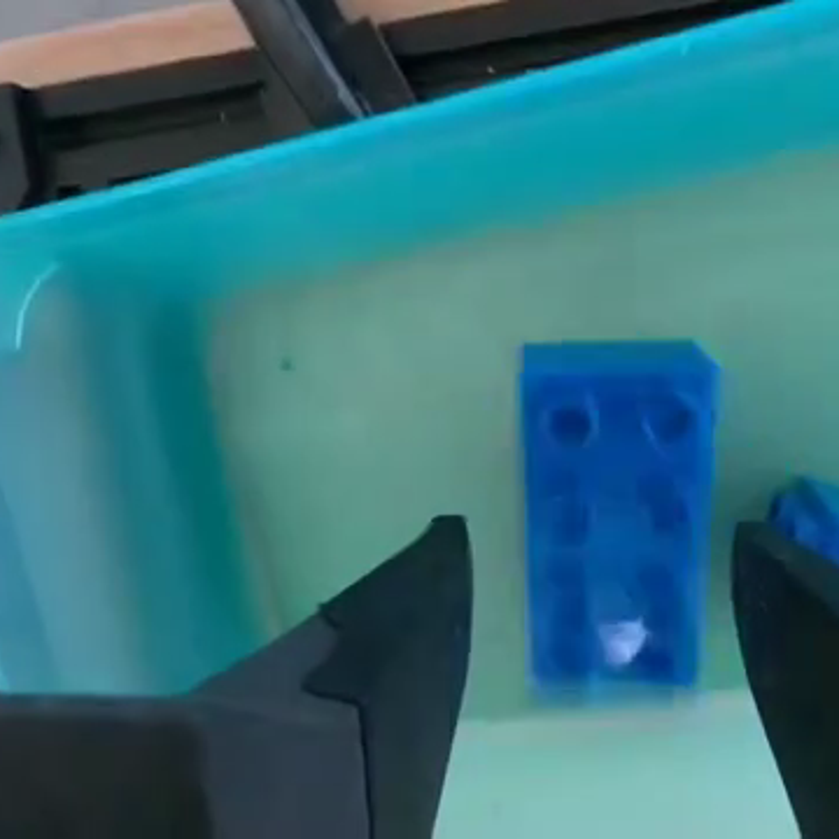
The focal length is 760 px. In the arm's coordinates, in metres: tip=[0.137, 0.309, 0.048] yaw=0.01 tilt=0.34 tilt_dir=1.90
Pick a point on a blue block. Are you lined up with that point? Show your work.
Blue block: pixel (614, 397)
Going straight down, the gripper lands at: (604, 528)
Error right in the image ≈ 0.001 m
Error up in the image ≈ 0.023 m
Image right, in the arm's axes = (cos(yaw), sin(yaw)) = (cos(0.01), sin(0.01)) = (1.000, 0.010)
Image up, in the arm's axes = (-sin(yaw), cos(yaw)) = (-0.010, 1.000)
Move = error right * image right + error up * image up = 0.001 * (1.000, 0.010) + 0.023 * (-0.010, 1.000) = (0.001, 0.023) m
Target = tip + move = (0.137, 0.309) + (0.001, 0.023) = (0.138, 0.332) m
Distance to move = sqrt(0.001^2 + 0.023^2) = 0.023 m
Lined up (within 0.02 m)? 0.023 >= 0.02, so no
